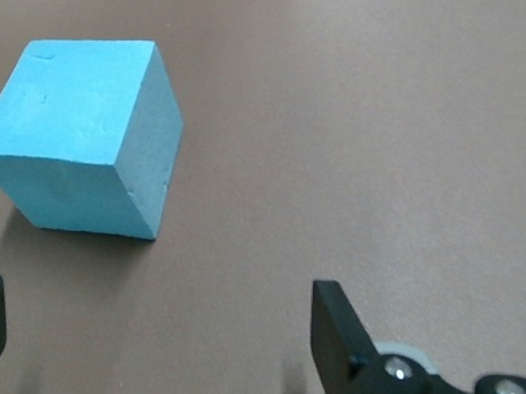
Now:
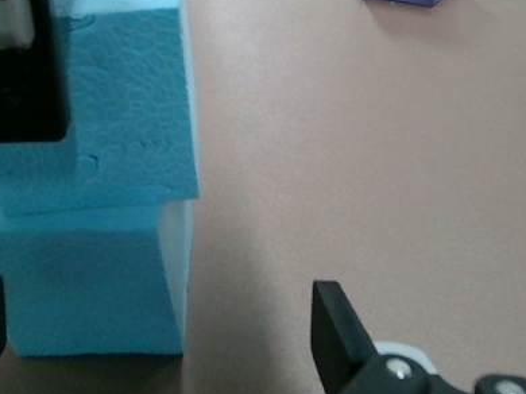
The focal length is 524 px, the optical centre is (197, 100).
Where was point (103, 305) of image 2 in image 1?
[88, 205]
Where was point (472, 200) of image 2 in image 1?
[444, 124]
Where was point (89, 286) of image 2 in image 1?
[75, 193]
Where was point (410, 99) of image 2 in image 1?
[425, 2]
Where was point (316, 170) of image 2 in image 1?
[306, 79]
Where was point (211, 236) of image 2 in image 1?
[198, 138]
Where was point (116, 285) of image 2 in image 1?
[94, 194]
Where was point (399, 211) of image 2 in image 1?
[371, 129]
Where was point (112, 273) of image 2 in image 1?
[89, 187]
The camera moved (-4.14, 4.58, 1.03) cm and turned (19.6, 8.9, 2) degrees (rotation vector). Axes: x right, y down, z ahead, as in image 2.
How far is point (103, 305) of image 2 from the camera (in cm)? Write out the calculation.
In image 1: (88, 205)
Lens distortion: small
With the camera's turn undone = (88, 205) rotated by (-19.6, -8.9, -2) degrees = (-17, 432)
Parallax in y = 432 - 305 = 127 px
Pixels from centre = 432 - 100 = 332 px
Depth = (focal length * move down - pixels from centre * move ahead) / parallax = (524 * 4.58 - 332 * 1.03) / 127 = (2399.92 - 341.96) / 127 = 2057.96 / 127 = 16.2 cm
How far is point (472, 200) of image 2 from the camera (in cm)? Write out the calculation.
In image 1: (444, 124)
Lens distortion: small
With the camera's turn undone = (444, 124) rotated by (-19.6, -8.9, -2) degrees = (368, 299)
Parallax in x = 368 - 472 = -104 px
Pixels from centre = 368 - 197 = 171 px
Depth = (focal length * move right - pixels from centre * move ahead) / parallax = (524 * (-4.14) - 171 * 1.03) / (-104) = (-2169.36 - 176.13) / (-104) = -2345.49 / (-104) = 22.6 cm
